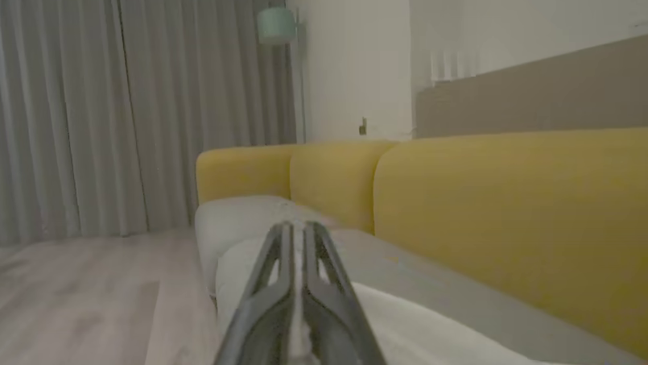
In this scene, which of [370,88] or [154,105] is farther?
[154,105]

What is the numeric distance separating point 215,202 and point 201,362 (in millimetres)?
1223

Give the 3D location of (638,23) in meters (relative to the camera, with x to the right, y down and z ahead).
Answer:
(0.766, -0.387, 1.001)

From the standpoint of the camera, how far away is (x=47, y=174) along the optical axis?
9.605ft

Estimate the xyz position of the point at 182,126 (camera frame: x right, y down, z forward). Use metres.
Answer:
(-1.188, -0.467, 3.250)

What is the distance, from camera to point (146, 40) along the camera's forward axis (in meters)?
3.123

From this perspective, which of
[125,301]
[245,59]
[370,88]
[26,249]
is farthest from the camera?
[245,59]

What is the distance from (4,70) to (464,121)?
3269 millimetres

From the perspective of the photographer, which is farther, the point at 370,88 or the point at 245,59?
the point at 245,59

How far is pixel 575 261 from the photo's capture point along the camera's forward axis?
0.741 m

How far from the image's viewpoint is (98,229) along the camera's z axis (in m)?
3.051

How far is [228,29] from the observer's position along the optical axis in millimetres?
3339

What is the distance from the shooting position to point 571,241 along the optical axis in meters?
0.752

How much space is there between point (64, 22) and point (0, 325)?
94.90 inches

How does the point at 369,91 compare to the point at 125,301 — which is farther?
the point at 369,91

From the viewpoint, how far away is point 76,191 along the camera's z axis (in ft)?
9.830

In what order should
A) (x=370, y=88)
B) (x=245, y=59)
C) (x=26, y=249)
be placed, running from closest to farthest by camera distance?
(x=370, y=88)
(x=26, y=249)
(x=245, y=59)

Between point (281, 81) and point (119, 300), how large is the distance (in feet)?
7.789

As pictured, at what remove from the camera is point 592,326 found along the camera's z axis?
0.704m

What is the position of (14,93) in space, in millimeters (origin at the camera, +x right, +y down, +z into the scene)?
(-2359, -684, 2828)

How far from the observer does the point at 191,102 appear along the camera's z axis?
326.3cm

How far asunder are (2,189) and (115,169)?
0.855 metres

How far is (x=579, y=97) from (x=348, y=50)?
1518 mm
